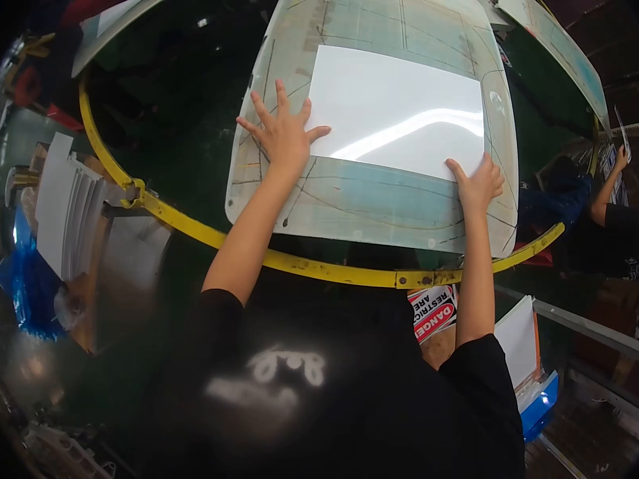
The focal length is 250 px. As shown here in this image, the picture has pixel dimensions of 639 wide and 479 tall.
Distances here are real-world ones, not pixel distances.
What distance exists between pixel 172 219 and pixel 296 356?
1.614 ft

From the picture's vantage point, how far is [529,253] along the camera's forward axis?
0.575 m

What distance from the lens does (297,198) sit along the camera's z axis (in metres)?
0.399

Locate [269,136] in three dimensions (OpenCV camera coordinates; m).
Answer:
(-0.077, -0.157, 0.346)

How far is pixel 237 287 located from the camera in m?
0.312

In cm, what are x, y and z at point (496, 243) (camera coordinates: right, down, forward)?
(37.8, 0.6, 42.7)

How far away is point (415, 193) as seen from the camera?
41.0 cm

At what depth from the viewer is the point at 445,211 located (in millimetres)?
426

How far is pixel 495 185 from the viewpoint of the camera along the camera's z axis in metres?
0.355

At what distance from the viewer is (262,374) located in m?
0.197

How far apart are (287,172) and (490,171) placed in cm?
35.5

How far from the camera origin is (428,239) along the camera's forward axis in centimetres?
43.1

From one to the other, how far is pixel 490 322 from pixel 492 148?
35.5 centimetres

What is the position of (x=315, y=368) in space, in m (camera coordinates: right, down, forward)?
(-0.005, 0.131, 0.225)

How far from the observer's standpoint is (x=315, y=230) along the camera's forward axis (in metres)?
0.402

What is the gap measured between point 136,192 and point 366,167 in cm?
57.5
